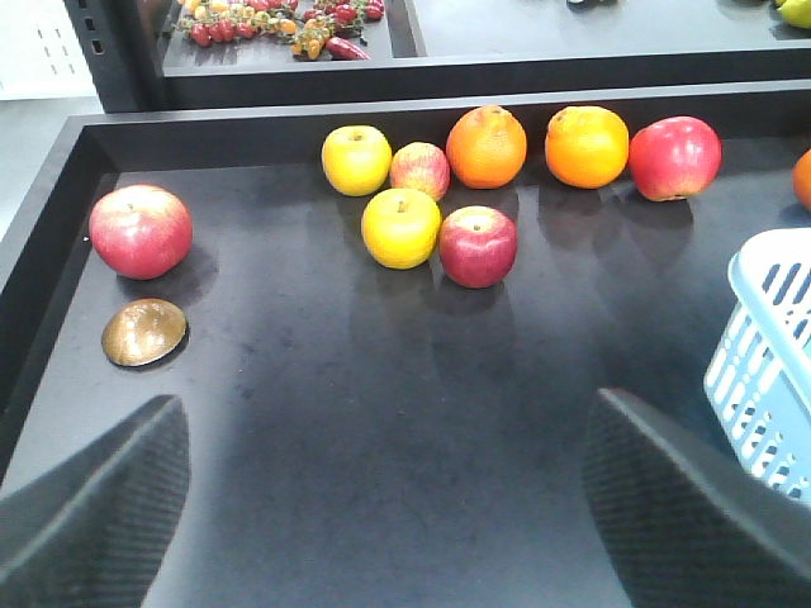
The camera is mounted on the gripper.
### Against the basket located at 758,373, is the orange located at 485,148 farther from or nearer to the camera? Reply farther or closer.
Farther.

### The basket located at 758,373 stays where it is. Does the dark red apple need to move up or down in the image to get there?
Down.

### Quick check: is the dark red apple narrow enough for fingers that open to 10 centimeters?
Yes.

